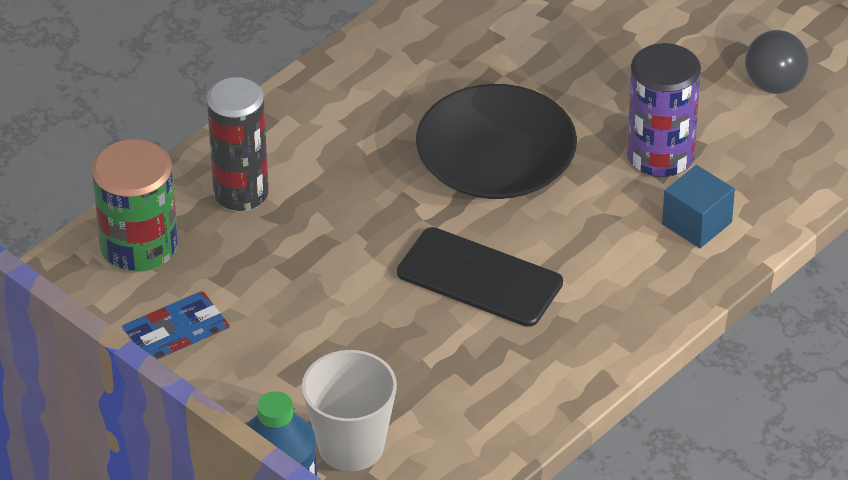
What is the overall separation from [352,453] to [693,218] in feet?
1.395

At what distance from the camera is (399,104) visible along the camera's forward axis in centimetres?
347.4

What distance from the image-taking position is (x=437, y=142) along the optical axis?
3419mm

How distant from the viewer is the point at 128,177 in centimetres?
325.0

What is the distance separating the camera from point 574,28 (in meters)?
3.549

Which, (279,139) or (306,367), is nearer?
(306,367)

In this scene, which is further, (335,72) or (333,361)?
(335,72)

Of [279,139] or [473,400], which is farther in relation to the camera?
[279,139]

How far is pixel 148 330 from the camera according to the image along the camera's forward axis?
3266 millimetres

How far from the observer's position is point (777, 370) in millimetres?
4473

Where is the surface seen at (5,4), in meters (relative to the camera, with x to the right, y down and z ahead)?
(-0.588, -0.331, 4.958)

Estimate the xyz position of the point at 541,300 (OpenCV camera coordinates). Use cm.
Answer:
(10.9, 5.6, 327.9)

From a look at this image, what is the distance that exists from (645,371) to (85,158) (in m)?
1.668

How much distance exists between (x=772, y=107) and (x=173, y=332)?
2.120 feet

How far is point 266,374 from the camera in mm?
3228

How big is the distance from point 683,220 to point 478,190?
7.94 inches

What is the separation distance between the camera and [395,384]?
310.8 cm
